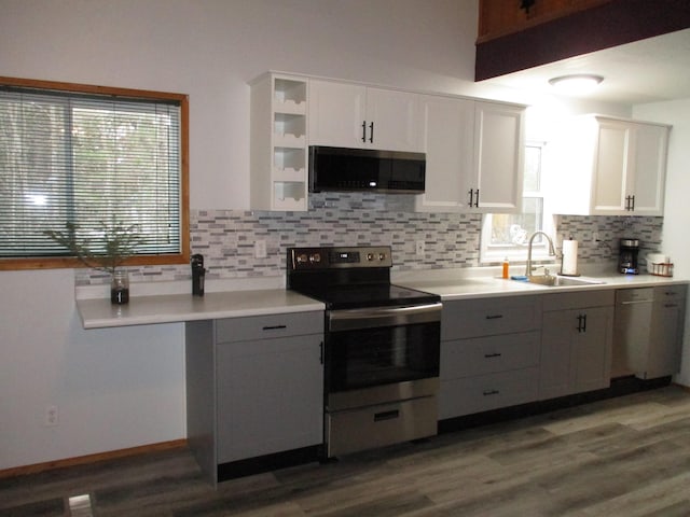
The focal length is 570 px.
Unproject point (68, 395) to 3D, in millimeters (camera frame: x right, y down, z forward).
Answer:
(-1481, 736, 3057)

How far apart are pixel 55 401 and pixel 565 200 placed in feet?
12.7

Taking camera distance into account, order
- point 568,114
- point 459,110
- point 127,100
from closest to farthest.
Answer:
point 127,100 < point 459,110 < point 568,114

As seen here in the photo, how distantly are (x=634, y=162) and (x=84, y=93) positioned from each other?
13.3 ft

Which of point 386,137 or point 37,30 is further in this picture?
point 386,137

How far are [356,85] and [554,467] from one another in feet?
8.03

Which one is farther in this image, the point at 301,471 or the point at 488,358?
the point at 488,358

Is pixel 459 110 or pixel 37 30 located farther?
pixel 459 110

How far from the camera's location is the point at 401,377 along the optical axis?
325 centimetres

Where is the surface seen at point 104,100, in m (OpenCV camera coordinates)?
(-1.29, -0.84, 3.05)

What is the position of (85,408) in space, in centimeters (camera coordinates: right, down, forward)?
(-141, 82, 310)

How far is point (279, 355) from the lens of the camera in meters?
2.92

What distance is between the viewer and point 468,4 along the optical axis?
4.11 metres

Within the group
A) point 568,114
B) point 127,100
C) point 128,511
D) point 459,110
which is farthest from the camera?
point 568,114

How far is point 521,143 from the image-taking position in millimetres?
3992

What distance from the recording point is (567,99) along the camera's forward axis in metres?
4.66

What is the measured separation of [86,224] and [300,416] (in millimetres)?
1532

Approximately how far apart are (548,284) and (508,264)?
0.35 metres

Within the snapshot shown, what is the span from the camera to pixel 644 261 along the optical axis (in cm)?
502

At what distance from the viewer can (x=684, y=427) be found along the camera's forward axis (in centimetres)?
382

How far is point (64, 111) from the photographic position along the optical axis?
117 inches

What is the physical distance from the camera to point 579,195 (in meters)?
4.51

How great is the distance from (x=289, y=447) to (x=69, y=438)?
1.19m
